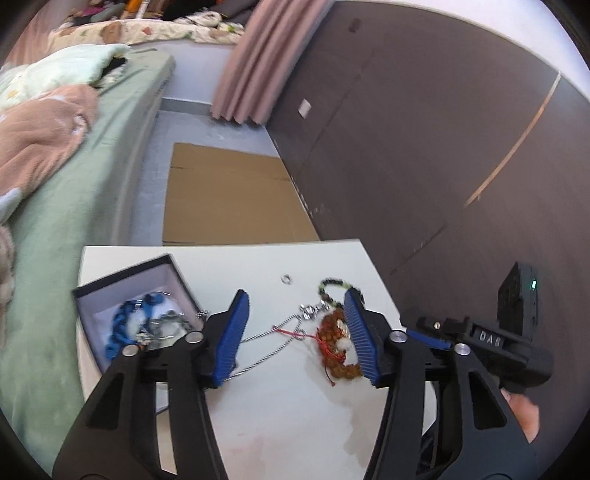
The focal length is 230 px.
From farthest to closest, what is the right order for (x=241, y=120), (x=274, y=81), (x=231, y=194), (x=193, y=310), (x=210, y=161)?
(x=241, y=120) > (x=274, y=81) > (x=210, y=161) > (x=231, y=194) > (x=193, y=310)

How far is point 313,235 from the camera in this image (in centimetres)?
108.9

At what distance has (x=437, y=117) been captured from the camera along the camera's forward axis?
1.873 ft

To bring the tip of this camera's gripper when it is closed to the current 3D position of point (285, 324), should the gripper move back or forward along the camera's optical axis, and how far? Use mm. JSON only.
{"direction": "forward", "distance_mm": 128}

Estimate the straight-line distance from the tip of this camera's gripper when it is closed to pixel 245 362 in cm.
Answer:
13.4

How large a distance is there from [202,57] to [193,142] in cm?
63.3

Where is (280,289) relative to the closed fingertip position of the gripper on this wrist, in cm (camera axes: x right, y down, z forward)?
(-1.9, 3.3, 15.6)

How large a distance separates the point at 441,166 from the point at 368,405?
676 millimetres

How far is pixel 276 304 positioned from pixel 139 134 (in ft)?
2.546

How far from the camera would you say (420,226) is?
0.661 meters

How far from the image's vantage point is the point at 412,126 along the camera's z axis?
66.1 cm

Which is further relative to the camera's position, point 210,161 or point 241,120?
point 241,120

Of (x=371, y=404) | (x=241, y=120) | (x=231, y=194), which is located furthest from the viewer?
(x=241, y=120)

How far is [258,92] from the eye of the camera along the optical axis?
1323 mm

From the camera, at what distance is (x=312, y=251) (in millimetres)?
353

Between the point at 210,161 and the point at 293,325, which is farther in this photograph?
the point at 210,161

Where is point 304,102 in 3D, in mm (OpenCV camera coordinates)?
(54, -818, 1209)

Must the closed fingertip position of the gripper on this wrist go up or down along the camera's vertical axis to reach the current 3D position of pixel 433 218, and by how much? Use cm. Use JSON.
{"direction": "up", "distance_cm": 9.4}

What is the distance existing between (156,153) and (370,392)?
127.4cm

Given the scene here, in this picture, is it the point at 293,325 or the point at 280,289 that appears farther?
the point at 280,289

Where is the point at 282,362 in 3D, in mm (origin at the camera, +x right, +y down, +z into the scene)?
(-14, 140, 225)

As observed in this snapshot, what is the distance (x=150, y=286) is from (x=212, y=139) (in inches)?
51.33

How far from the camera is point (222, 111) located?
1320 mm

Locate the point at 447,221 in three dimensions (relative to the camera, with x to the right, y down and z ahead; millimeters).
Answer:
(461, -47, 578)

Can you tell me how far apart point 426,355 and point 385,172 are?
817 millimetres

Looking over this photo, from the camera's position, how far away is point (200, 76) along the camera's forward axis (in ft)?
3.796

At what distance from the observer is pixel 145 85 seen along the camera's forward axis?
1.680 feet
